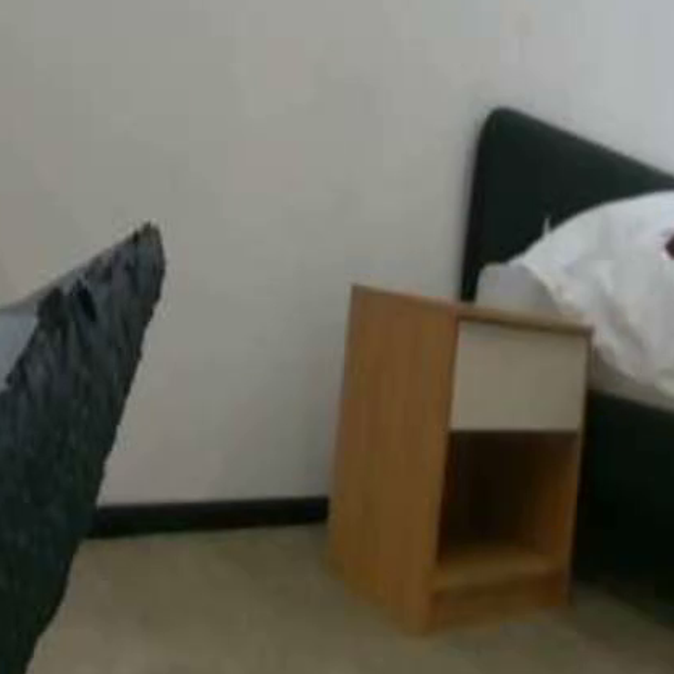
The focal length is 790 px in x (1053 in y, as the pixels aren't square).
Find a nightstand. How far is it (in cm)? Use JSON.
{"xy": [461, 396], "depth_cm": 139.7}
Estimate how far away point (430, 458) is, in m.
1.39
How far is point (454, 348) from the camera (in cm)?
137.7
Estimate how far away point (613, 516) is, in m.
1.66
